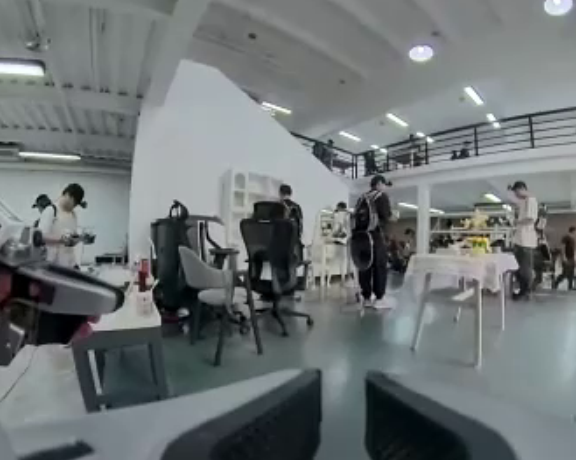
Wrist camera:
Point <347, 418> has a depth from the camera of 1.04 m.
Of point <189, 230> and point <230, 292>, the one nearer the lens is point <230, 292>.
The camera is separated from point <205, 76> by 3.74 m.
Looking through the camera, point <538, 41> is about 3.16 m away.
